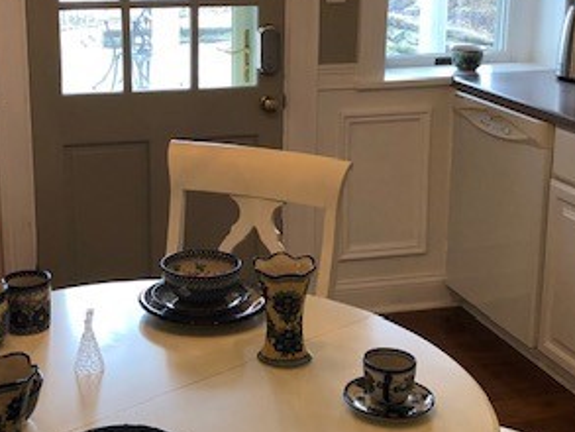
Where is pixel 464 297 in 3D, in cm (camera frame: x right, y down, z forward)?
(64, 29, 383)

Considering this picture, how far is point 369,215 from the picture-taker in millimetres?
3803

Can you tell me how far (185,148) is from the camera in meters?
2.45

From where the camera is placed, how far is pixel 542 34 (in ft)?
13.0

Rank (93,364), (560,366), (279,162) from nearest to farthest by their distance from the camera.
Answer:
(93,364)
(279,162)
(560,366)

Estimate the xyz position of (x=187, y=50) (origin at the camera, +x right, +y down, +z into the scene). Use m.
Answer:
(-0.33, -0.55, 3.40)

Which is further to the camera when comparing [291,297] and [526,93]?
[526,93]

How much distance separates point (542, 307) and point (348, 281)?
2.56 feet

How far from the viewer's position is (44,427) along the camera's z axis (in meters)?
1.55

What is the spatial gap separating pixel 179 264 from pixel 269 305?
1.12ft

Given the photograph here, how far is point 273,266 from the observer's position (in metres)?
1.77

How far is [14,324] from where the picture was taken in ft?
6.07

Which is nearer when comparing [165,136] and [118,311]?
[118,311]

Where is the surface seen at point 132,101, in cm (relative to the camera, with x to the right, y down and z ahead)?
(-51, -38, 336)

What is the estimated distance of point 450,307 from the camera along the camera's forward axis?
3.97 m

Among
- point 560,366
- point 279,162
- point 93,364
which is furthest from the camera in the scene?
point 560,366

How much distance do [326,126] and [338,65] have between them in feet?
0.71

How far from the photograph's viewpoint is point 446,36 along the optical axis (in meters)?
3.96

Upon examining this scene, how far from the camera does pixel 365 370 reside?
5.33 feet

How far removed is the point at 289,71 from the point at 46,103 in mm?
831

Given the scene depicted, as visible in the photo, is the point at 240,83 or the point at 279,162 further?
the point at 240,83

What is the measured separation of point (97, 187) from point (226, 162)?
3.61 feet

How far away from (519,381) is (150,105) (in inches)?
58.6
